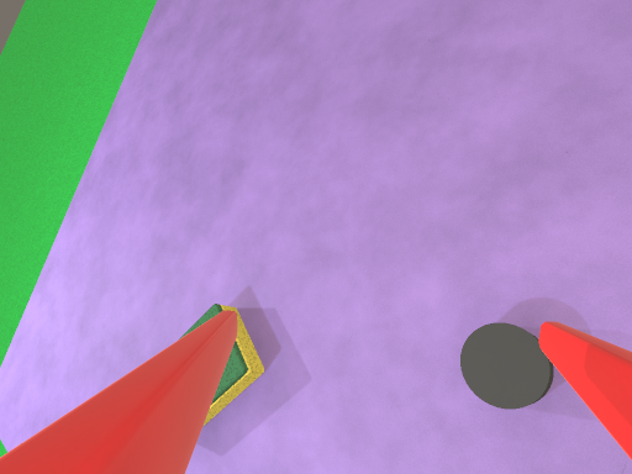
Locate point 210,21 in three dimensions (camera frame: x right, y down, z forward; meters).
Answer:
(-0.137, -0.280, 0.535)

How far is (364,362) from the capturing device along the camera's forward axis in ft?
0.955

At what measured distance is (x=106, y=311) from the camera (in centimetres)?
48.5

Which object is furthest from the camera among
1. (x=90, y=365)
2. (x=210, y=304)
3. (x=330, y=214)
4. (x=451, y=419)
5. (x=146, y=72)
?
(x=146, y=72)

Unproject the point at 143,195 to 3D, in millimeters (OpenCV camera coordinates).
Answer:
(-214, -51, 509)

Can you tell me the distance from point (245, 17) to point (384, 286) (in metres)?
0.382

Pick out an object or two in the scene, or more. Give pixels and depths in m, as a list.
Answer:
- cylinder (505,365): 0.222 m

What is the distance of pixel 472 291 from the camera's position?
0.866 feet

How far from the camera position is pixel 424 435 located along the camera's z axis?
25.7 centimetres

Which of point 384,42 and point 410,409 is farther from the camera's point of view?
point 384,42

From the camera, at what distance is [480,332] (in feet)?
0.765

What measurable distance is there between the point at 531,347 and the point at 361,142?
8.01 inches

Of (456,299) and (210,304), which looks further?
(210,304)

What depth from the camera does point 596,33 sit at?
0.265 metres

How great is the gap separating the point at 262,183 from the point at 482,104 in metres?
0.205

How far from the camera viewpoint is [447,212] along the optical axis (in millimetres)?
287

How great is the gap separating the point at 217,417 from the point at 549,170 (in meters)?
0.316

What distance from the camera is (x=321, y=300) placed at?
1.066ft
